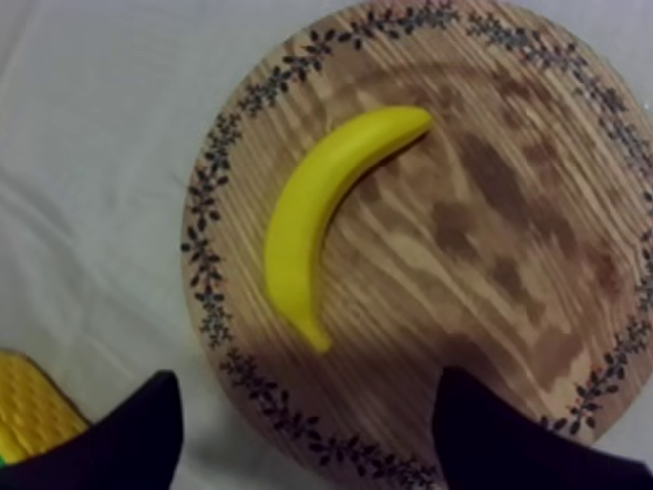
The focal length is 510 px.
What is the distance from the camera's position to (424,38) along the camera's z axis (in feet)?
1.044

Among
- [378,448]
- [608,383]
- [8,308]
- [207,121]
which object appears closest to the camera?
[608,383]

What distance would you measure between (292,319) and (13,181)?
307 mm

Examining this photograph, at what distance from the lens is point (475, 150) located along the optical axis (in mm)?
308

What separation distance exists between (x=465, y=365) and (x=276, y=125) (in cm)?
20.3

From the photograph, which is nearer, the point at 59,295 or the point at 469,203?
the point at 469,203

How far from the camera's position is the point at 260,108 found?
0.344 m

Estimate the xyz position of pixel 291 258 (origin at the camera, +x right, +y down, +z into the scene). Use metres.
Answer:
(-0.022, 0.009, 0.317)

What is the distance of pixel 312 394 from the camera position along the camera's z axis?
321 millimetres

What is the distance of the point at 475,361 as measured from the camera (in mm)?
301

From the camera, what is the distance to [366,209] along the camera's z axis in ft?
1.063

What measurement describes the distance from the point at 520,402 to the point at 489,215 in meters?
0.120

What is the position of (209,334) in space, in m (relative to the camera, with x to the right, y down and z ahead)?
(-0.081, 0.062, 0.341)

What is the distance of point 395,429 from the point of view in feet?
1.008

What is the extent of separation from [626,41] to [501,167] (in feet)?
0.452

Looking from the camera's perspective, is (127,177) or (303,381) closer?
(303,381)

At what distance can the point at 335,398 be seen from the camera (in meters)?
0.318

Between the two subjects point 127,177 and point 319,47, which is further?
point 127,177

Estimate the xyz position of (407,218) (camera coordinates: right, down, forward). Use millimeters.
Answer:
(51, -17, 318)

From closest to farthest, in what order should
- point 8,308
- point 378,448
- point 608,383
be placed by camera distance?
point 608,383 → point 378,448 → point 8,308

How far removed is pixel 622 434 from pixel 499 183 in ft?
0.617

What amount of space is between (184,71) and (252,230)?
0.470 feet

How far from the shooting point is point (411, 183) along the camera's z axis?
1.045 feet
